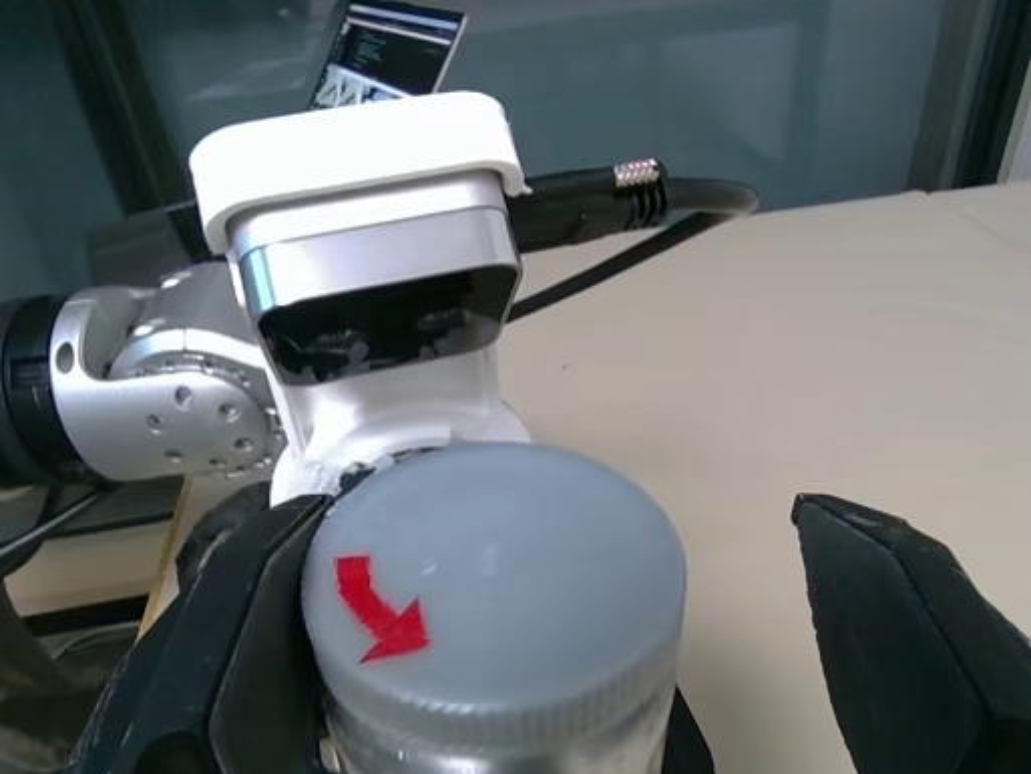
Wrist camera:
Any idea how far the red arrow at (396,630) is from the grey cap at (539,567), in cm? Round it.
From the red arrow at (396,630) to the grey cap at (539,567) it is 2 centimeters.
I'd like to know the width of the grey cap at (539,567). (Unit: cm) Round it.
The width of the grey cap at (539,567) is 5 centimeters.
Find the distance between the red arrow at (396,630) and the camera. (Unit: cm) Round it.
The red arrow at (396,630) lies at roughly 10 centimeters from the camera.
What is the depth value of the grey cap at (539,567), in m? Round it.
From the lens, the grey cap at (539,567) is about 0.11 meters away.
